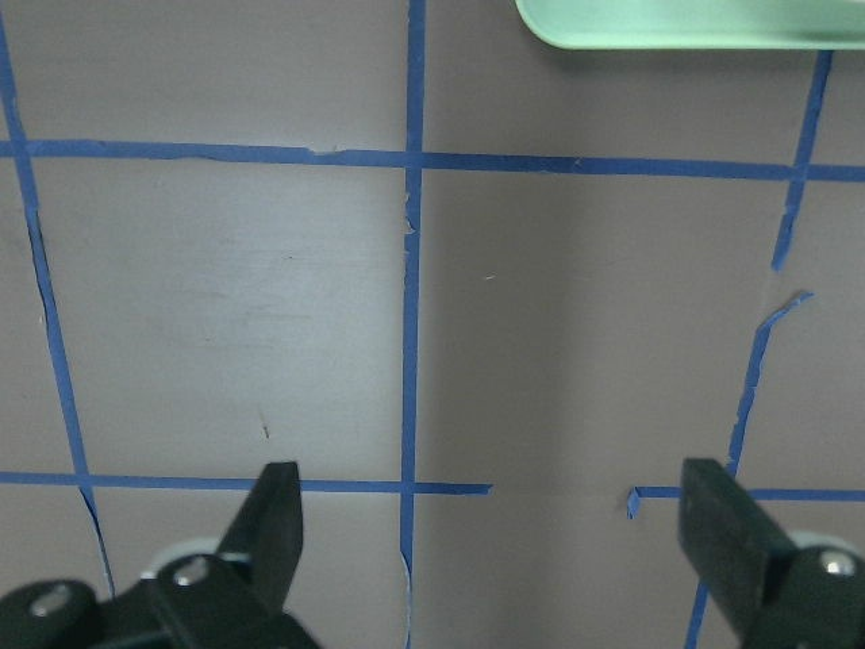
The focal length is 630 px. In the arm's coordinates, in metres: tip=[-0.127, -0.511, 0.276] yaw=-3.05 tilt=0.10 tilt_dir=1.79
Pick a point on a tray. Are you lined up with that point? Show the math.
Tray: at (676, 23)
Where the gripper would land: (464, 259)
Error right in the image ≈ 0.124 m
Error up in the image ≈ 0.137 m
Image right, in the arm's axes = (cos(yaw), sin(yaw)) = (cos(-3.05), sin(-3.05)) = (-0.996, -0.091)
Image up, in the arm's axes = (-sin(yaw), cos(yaw)) = (0.091, -0.996)
Move = error right × image right + error up × image up = 0.124 × (-0.996, -0.091) + 0.137 × (0.091, -0.996) = (-0.111, -0.148) m
Target = tip + move = (-0.127, -0.511) + (-0.111, -0.148) = (-0.238, -0.659) m
Length of the move = √((-0.111)² + (-0.148)²) = 0.185 m
Lined up (within 0.02 m)? 0.185 ≥ 0.02, so no
